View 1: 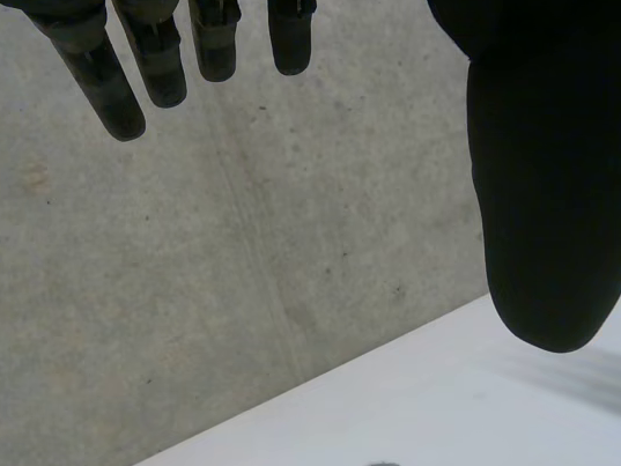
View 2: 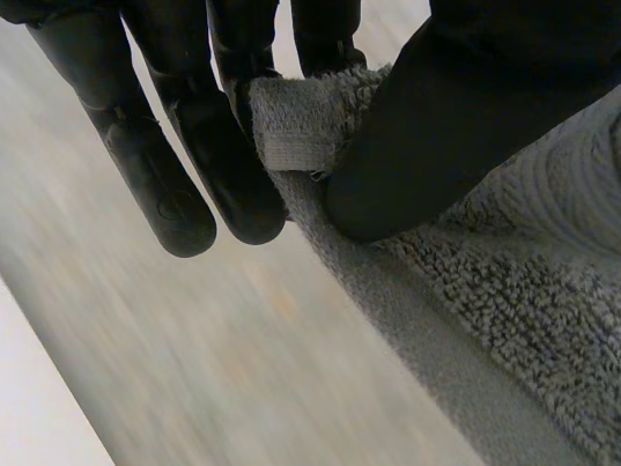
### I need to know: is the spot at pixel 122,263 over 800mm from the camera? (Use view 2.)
No

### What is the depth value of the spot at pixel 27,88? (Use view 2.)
627mm

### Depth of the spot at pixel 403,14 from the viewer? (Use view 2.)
595mm

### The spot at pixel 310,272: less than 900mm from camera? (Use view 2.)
Yes

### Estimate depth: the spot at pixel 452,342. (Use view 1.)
711mm

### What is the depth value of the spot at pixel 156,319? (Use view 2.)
553mm

